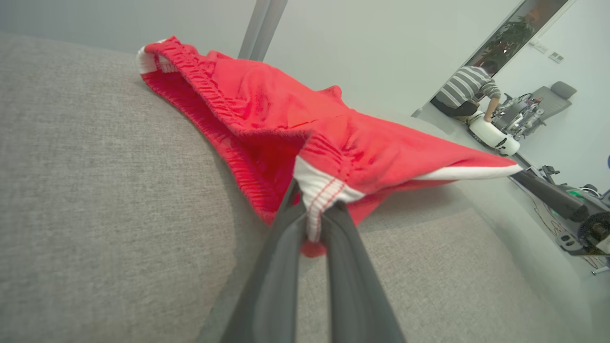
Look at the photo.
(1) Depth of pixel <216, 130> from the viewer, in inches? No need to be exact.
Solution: 6 in.
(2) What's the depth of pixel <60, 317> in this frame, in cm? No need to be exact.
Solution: 7 cm.
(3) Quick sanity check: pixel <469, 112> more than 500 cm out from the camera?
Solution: No.
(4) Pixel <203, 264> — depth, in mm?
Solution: 102 mm.
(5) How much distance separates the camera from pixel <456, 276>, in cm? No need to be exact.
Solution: 18 cm.
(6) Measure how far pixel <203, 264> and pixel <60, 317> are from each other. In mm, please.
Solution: 48 mm.
